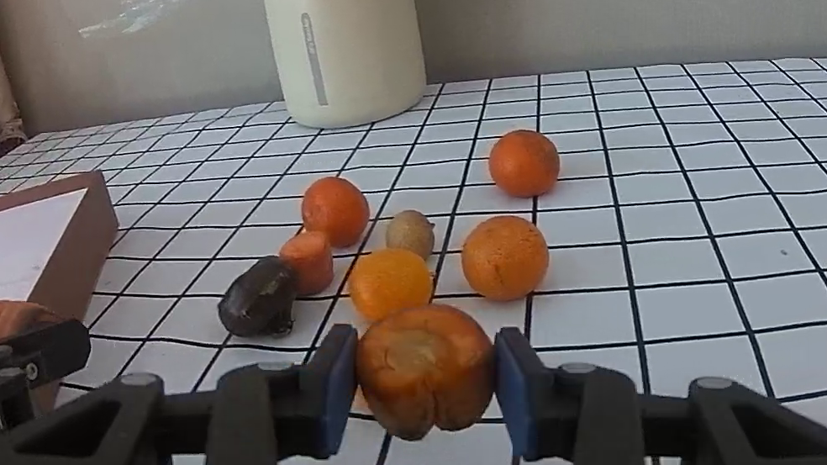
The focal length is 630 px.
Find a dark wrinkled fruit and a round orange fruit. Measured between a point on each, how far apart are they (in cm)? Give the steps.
Dark wrinkled fruit: pixel (257, 303), depth ~ 26.6 cm
Round orange fruit: pixel (505, 253), depth ~ 26.7 cm
Offset across the image ~ 11.0 cm
Depth offset = 26.7 - 26.6 = 0.1 cm
Total distance = sqrt(offset across the image**2 + depth offset**2) = sqrt(11.0**2 + 0.1**2) = 11.0 cm
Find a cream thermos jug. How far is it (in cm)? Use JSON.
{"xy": [341, 14], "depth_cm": 49.1}
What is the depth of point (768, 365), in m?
0.21
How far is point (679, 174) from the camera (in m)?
0.36
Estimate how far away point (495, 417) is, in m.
0.21
